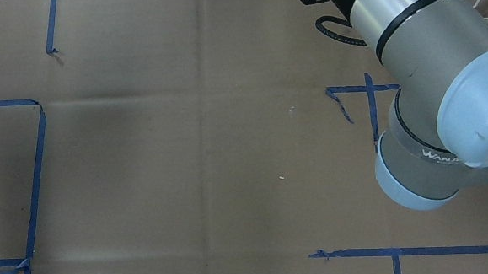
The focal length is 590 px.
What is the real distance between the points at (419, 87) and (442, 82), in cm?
2.0
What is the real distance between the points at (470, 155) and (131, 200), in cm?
51.9
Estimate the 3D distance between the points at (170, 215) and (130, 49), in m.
0.28
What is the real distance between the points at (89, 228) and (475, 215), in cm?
52.3
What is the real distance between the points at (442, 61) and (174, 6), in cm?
59.5
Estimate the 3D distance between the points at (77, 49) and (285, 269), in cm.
45.9
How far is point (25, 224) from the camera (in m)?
0.82
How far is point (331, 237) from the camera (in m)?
0.79
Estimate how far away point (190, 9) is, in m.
0.95
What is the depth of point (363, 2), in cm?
45.5
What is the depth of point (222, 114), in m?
0.87
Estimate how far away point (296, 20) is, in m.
0.93
